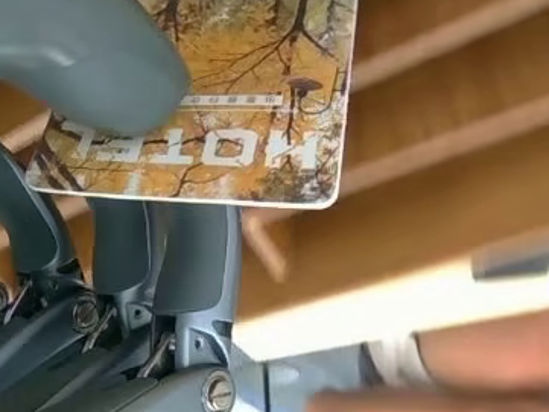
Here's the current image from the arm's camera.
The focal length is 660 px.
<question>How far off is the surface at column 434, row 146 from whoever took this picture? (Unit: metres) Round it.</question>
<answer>0.18 m.</answer>
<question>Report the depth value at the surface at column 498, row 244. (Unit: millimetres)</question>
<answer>188 mm.</answer>
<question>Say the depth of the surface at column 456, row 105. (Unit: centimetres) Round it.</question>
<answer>19 cm.</answer>
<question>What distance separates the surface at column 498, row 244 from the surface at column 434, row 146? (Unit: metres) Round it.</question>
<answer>0.03 m.</answer>
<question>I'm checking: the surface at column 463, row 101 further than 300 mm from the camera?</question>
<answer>Nope.</answer>
